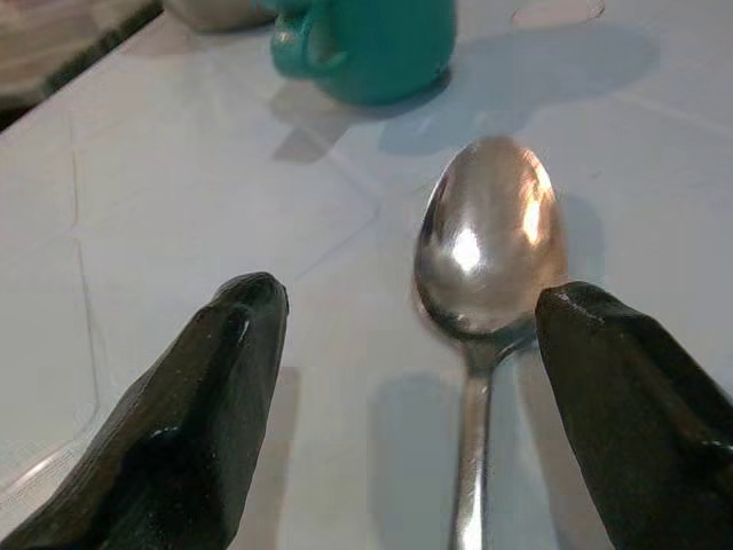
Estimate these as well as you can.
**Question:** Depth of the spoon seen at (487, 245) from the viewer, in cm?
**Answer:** approx. 11.8 cm

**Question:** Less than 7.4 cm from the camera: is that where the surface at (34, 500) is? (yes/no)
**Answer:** no

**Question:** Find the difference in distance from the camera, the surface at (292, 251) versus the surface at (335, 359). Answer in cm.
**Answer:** approx. 3.5 cm

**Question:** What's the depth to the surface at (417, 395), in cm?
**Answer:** approx. 11.4 cm

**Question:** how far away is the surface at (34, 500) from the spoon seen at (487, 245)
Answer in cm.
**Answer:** approx. 13.2 cm

